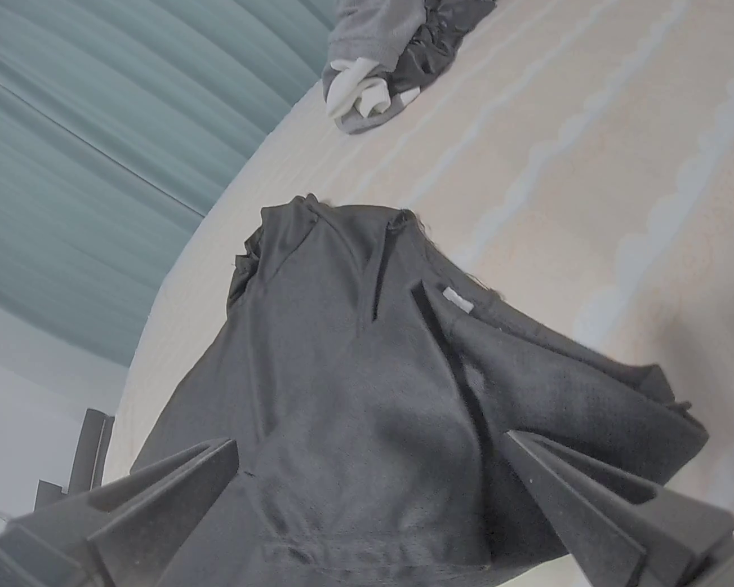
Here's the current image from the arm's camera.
Q1. In terms of distance to the camera, which is greater: the point at <240, 277> or the point at <526, 256>?
A1. point at <240, 277>

Q2. In terms of distance to the camera, which is greater: the point at <499, 550> or the point at <261, 84>?
A2. point at <261, 84>

Q3. Guess how far the point at <484, 408> is from the lens. Report lengths in meters. Digits only.
A3. 0.108

Q4. The point at <546, 230> is how far from the camera in meters? Digits only.
A4. 0.130

Q5. Estimate how far from the lens the point at <597, 187> is. Report lengths in meters. Digits only.
A5. 0.117

Q6. Could you tell me how far apart the point at <240, 277> and the point at <597, 187> really are in meters? Digits only.
A6. 0.363

Q7. Please estimate how far the point at <526, 256> lies from the point at <546, 230>. Report lengths in meters. Digits only.
A7. 0.017

